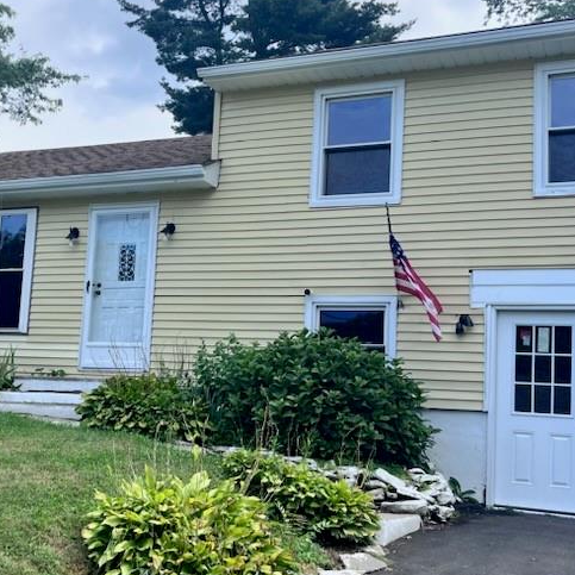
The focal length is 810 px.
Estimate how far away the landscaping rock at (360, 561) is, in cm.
538.7
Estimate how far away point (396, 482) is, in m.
6.949
